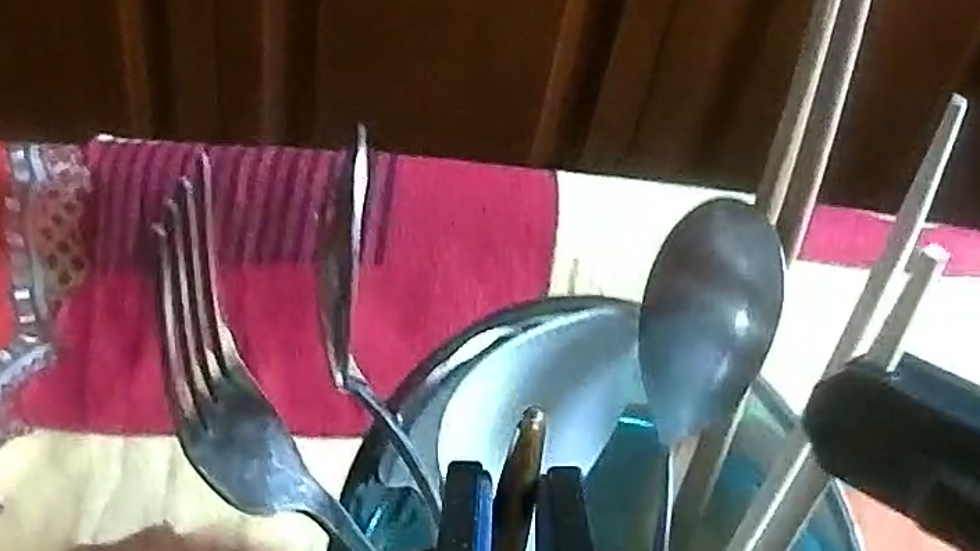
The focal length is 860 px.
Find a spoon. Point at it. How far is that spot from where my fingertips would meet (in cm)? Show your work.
Where the fingertips would meet: pixel (503, 513), depth ≈ 13.1 cm
Spoon: pixel (715, 274), depth ≈ 17.1 cm
Forward = object depth - fingertip depth = 17.1 - 13.1 = 4.0 cm
Right of the fingertips ≈ 4.3 cm
Down from the fingertips ≈ -3.8 cm
Total distance = √(forward² + right² + down²) = √(4.0² + 4.3² + (-3.8)²) = 7.0 cm
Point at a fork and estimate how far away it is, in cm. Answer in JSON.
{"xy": [237, 437], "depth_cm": 13.0}
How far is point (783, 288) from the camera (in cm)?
16.6
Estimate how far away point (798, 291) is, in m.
0.366
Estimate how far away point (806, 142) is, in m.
0.164
